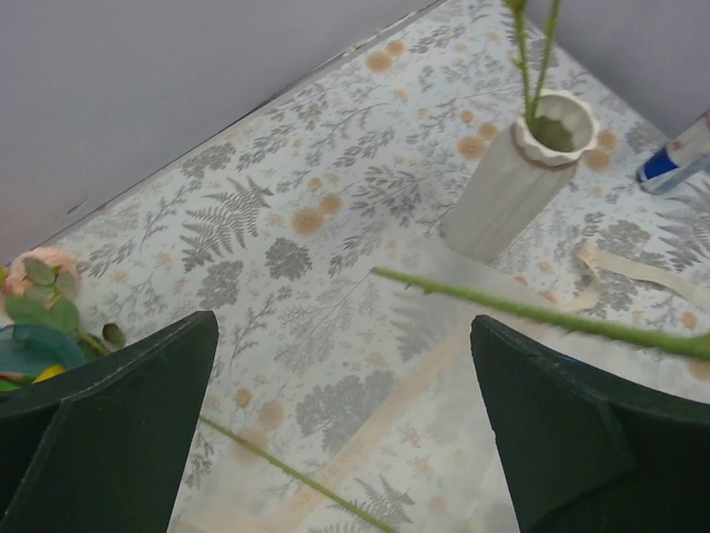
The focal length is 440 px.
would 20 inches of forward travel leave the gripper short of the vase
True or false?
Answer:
false
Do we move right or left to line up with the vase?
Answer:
right
